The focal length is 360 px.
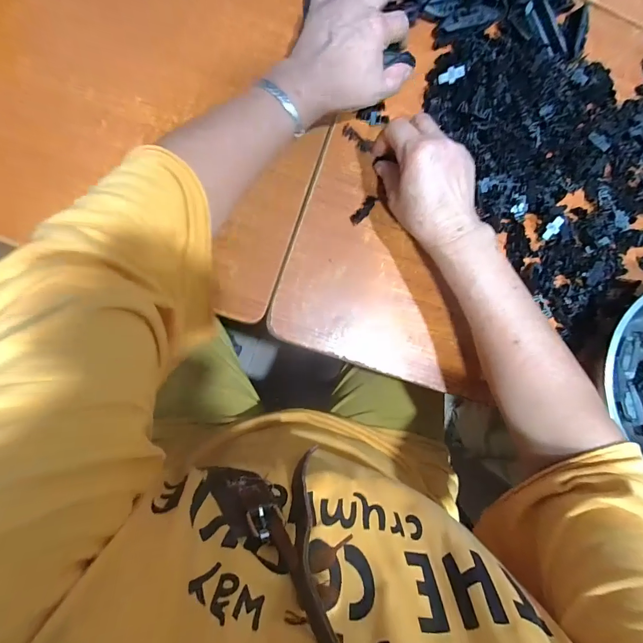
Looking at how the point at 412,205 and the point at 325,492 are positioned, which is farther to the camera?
the point at 412,205

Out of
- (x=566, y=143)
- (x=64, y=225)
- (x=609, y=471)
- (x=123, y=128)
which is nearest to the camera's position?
(x=64, y=225)

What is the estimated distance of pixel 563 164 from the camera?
401 mm

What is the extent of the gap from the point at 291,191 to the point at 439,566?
1.132 feet

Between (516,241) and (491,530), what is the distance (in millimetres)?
293

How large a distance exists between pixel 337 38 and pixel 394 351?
0.971 ft

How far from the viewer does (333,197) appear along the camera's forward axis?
0.379 m

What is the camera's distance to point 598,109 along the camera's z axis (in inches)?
16.41

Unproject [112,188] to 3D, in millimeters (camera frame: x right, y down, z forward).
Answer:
(-133, -84, 227)

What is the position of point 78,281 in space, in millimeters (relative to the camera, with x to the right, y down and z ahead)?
(-126, -21, 185)

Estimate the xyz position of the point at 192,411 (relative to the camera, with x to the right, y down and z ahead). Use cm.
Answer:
(-14.8, 10.3, 41.3)

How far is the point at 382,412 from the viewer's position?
462mm

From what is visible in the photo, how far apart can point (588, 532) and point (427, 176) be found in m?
0.283

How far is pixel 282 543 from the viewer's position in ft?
0.719

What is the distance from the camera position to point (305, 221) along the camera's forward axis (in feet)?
1.228

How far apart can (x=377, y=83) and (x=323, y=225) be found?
5.50 inches

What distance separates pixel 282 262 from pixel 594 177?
372 mm

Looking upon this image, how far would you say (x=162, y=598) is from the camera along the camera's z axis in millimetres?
153

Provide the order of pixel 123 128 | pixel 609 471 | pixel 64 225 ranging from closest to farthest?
pixel 64 225 → pixel 609 471 → pixel 123 128

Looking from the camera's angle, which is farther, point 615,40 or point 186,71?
point 615,40

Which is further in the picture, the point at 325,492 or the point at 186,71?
the point at 186,71

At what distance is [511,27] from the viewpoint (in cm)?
41.1

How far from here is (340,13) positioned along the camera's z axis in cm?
31.9
